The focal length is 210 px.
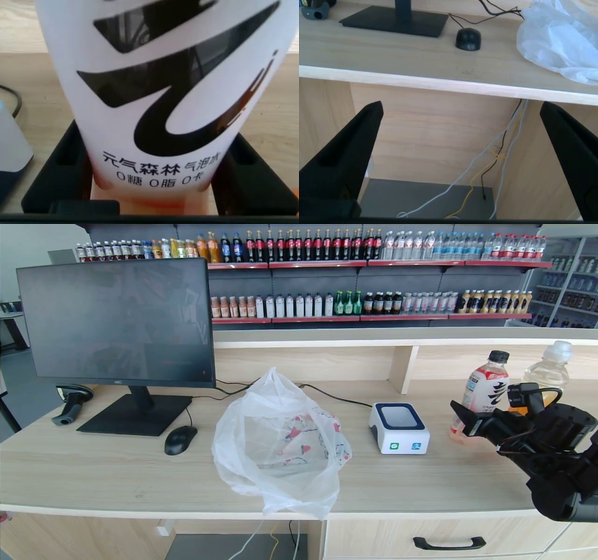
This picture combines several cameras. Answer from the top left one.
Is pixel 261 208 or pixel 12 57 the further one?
pixel 12 57

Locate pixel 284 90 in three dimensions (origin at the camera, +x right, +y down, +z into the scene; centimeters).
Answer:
(18.0, -2.9, 28.7)

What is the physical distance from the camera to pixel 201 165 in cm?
7.3

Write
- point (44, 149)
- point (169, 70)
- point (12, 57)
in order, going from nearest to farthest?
point (169, 70) → point (44, 149) → point (12, 57)

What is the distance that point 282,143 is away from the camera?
21.1cm

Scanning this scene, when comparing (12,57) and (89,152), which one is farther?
(12,57)

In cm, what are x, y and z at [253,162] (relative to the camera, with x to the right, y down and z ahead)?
(4.2, 2.0, 8.5)

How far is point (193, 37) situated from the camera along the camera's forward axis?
4.3 centimetres

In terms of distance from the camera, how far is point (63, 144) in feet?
0.282

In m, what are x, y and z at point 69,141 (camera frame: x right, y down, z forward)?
(-0.036, 0.013, 0.089)

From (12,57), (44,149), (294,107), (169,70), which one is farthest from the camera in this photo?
(12,57)

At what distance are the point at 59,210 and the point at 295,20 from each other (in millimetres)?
78

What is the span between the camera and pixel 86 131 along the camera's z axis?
0.067 metres

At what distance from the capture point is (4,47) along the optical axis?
0.411 metres

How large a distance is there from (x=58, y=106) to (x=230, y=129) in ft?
0.788

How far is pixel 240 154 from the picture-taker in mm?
91

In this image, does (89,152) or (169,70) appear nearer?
(169,70)

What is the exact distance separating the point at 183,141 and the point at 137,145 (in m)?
0.014

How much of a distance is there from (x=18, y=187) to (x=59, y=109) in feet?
0.367

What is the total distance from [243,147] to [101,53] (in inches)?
2.97

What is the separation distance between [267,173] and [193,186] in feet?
0.091

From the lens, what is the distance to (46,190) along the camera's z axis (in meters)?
0.067

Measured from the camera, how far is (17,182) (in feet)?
0.547
